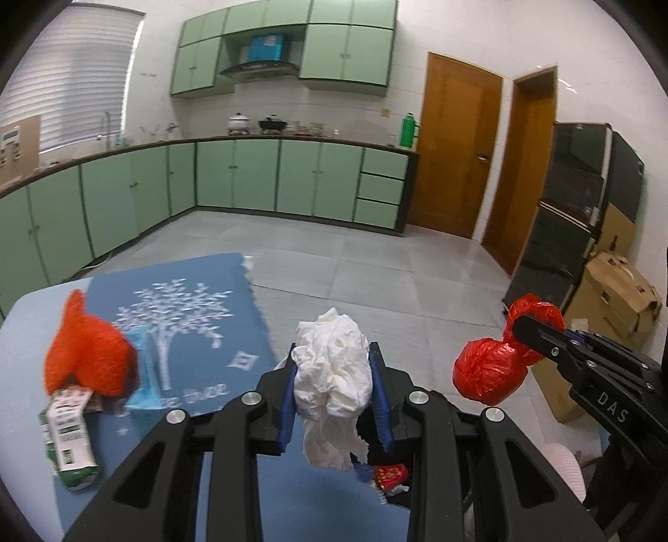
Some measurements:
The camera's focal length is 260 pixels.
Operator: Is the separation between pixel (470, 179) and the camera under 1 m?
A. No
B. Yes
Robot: A
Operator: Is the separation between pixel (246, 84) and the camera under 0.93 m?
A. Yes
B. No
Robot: B
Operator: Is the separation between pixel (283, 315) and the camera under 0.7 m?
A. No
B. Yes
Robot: A
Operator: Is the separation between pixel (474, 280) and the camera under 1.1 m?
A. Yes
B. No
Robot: B
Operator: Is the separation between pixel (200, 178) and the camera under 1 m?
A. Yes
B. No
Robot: B
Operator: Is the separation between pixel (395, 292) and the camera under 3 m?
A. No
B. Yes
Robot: B
